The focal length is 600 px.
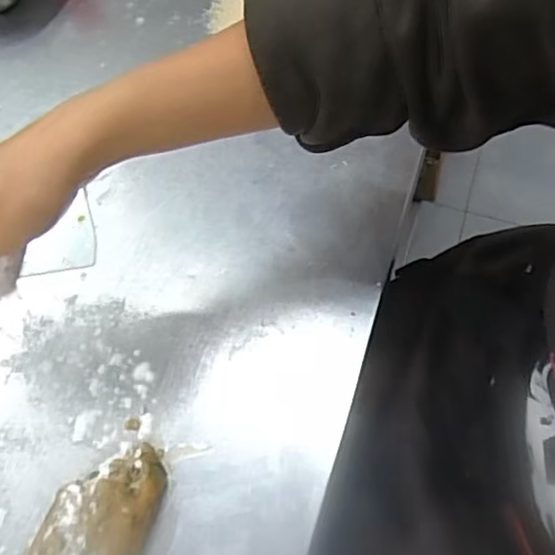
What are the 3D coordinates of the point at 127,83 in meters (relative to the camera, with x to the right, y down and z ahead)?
(-0.075, -0.099, 0.298)

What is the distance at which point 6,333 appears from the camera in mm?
474

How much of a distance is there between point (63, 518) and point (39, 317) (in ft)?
0.49

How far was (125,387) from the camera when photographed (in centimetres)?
44.8

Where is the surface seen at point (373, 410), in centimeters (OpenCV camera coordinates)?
(7.7, 9.9, 49.3)

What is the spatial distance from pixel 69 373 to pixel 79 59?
0.31 meters

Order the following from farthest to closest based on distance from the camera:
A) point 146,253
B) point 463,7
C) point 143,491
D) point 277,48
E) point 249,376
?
point 146,253, point 249,376, point 143,491, point 277,48, point 463,7

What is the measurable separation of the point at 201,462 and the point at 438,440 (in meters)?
0.18

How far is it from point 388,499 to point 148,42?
0.46 meters

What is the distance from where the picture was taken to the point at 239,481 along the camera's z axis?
1.363 feet

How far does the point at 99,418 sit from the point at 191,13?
39.3 centimetres

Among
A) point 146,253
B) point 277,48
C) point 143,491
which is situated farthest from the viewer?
point 146,253

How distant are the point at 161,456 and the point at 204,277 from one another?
125 mm

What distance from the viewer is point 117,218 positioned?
1.643 feet

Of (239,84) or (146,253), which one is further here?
(146,253)

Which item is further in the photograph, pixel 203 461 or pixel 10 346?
pixel 10 346

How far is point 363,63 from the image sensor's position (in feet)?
0.95

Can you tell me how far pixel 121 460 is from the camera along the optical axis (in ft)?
1.37

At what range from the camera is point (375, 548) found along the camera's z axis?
47.2cm

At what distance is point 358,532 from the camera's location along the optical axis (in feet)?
1.57

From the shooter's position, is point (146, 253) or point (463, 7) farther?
point (146, 253)

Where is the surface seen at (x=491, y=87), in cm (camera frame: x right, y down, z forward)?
(10.6, -9.5, 27.9)

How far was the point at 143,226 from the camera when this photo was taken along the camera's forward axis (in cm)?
49.8
